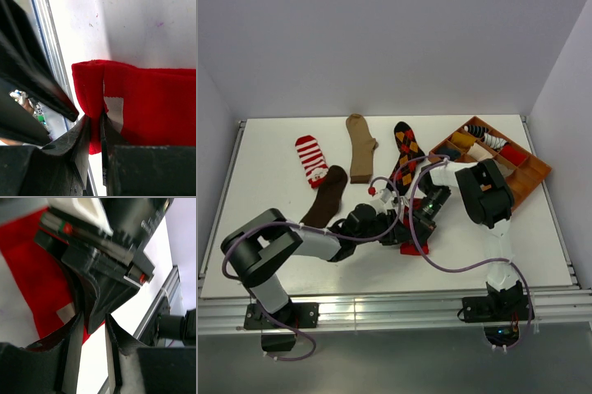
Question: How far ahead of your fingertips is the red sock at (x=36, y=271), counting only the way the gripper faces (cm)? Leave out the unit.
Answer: 4.1

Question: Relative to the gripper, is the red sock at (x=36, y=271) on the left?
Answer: Yes

